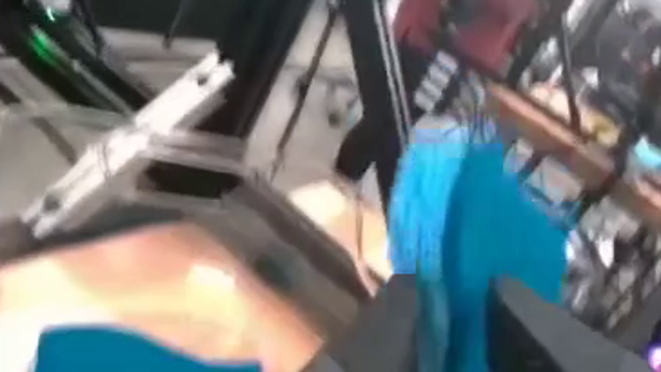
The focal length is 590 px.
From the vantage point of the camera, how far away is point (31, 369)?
265mm

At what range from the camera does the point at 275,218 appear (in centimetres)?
44.1

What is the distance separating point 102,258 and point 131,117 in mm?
163

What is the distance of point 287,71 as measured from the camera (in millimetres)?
384

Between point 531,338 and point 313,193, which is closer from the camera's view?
point 531,338

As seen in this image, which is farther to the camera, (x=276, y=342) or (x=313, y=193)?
(x=313, y=193)

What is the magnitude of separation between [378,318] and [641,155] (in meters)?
1.75

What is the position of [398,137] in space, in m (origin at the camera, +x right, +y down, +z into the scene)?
(0.040, -0.028, 0.334)

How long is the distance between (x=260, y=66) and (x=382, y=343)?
1.063 feet

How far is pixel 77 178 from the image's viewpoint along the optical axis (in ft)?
1.15

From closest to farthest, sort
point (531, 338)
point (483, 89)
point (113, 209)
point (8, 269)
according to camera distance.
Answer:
point (531, 338)
point (8, 269)
point (113, 209)
point (483, 89)

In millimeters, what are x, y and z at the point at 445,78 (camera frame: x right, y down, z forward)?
(343, -314, 1713)

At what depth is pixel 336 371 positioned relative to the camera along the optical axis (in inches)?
2.65

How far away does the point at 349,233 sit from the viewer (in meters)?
0.47

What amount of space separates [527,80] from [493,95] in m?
0.23

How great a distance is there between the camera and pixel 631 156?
1.55 meters

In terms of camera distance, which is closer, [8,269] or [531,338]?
[531,338]

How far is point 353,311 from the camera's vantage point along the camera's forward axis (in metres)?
0.39

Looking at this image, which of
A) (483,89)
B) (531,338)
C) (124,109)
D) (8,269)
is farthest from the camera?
(483,89)

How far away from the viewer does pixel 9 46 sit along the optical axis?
1.630 ft

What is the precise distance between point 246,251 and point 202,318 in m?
0.08

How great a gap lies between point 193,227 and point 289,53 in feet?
0.45

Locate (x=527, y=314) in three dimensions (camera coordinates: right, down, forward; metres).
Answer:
(0.028, 0.018, 0.080)
